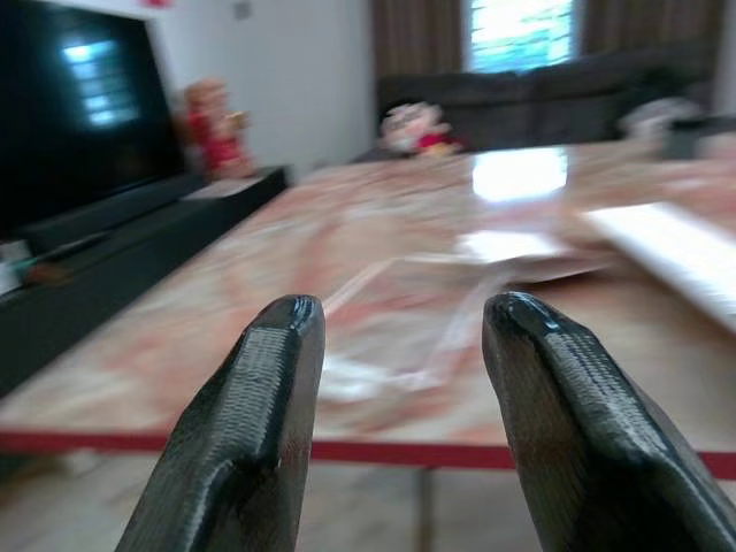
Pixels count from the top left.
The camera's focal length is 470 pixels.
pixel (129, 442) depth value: 27 centimetres
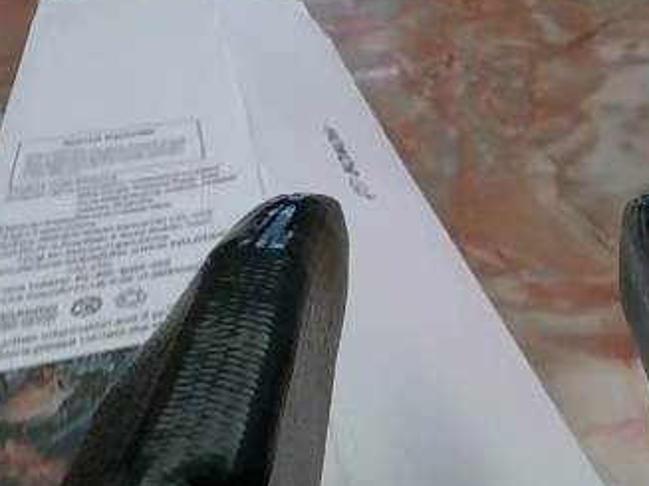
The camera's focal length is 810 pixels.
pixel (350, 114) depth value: 25 centimetres
